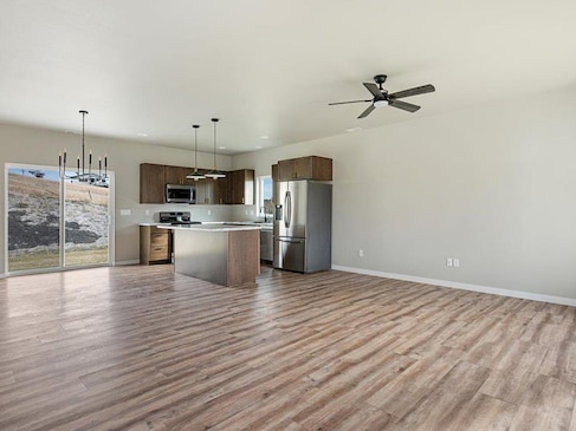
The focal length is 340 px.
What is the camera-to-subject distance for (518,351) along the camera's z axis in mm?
3016

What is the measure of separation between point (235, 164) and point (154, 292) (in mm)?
5267

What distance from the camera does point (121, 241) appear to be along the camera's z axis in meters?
7.76

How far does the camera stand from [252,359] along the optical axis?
9.34 feet

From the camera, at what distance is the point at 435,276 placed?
5675 mm

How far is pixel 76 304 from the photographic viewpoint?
4.57 meters

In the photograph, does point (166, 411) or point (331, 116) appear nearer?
point (166, 411)

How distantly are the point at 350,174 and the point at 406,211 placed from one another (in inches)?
56.0

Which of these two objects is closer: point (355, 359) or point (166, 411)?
point (166, 411)

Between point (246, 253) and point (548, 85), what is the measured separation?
483cm

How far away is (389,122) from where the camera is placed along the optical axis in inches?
238

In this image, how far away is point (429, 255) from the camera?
5741mm

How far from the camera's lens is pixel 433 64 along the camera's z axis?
362 cm

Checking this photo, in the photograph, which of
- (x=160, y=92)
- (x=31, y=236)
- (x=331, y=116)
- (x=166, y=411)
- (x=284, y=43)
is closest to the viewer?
(x=166, y=411)

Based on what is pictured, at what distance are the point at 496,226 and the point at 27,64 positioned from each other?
245 inches

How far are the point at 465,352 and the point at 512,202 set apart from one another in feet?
9.25

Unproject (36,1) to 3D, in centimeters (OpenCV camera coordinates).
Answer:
(-187, -159, 255)

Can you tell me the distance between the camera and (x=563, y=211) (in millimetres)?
4384

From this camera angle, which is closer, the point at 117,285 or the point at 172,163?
the point at 117,285

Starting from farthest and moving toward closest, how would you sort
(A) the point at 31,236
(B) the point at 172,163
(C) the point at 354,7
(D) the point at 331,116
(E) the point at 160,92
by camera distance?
(B) the point at 172,163 > (A) the point at 31,236 > (D) the point at 331,116 > (E) the point at 160,92 > (C) the point at 354,7

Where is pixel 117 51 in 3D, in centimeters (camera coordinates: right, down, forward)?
(-165, -160, 334)

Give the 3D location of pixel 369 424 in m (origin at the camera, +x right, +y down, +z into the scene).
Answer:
(0.47, 1.21, 1.99)

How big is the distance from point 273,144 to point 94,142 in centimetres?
389
